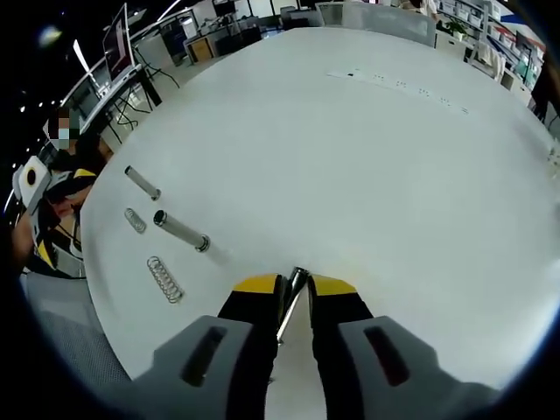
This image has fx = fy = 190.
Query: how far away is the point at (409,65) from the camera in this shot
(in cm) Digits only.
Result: 34.1
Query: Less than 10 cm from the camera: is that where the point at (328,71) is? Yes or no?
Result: no
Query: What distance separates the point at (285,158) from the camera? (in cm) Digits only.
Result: 19.1
